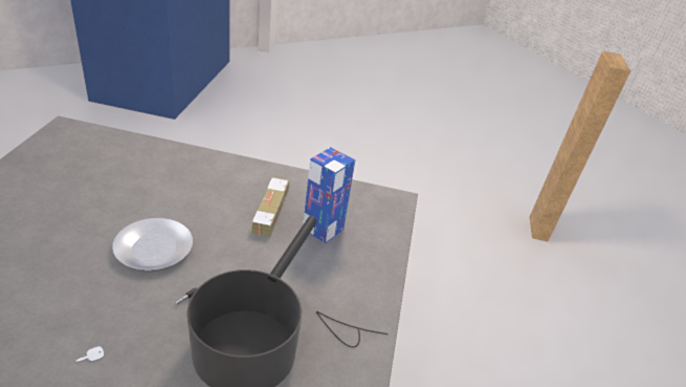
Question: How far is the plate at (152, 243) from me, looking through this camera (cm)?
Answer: 119.4 cm

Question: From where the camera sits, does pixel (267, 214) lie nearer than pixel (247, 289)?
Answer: no

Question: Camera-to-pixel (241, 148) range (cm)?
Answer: 276.8 cm

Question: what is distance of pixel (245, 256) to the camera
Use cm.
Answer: 120.8 cm

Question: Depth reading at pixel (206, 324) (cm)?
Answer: 103.5 cm

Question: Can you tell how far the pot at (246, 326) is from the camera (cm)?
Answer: 104.5 cm

